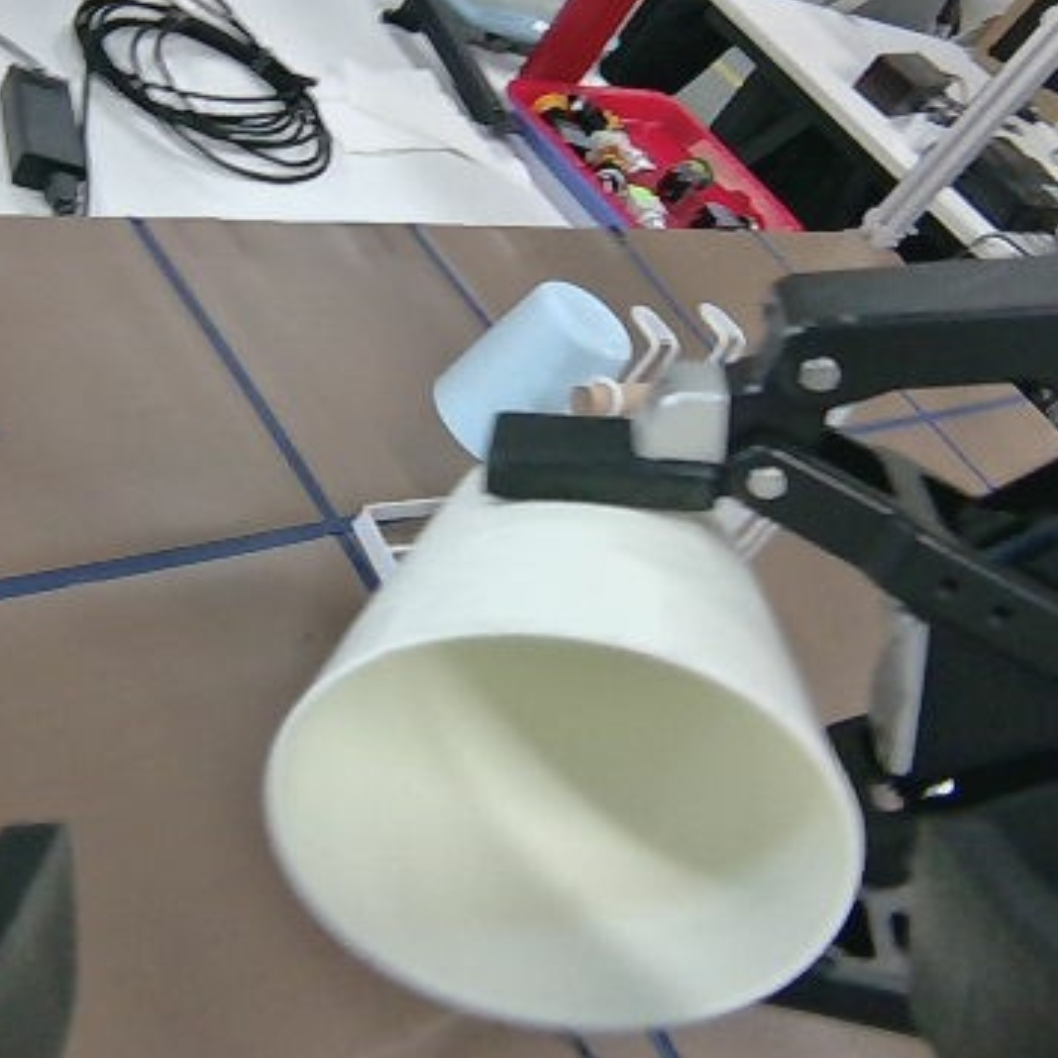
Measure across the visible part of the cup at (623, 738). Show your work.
Physical size ≈ 8.6 cm
Endpoints: (435, 997), (747, 569)
Size in the image = √((747 − 435)² + (997 − 569)²) = 530 px
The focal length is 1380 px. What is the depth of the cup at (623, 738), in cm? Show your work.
Depth = focal length × physical size / size in the image = 1380 × 8.6 / 530 = 22.4 cm
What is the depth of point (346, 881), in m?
0.23
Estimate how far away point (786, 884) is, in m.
0.21
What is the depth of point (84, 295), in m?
0.75
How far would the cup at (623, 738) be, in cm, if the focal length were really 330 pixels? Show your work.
Depth = focal length × physical size / size in the image = 330 × 8.6 / 530 = 5.4 cm
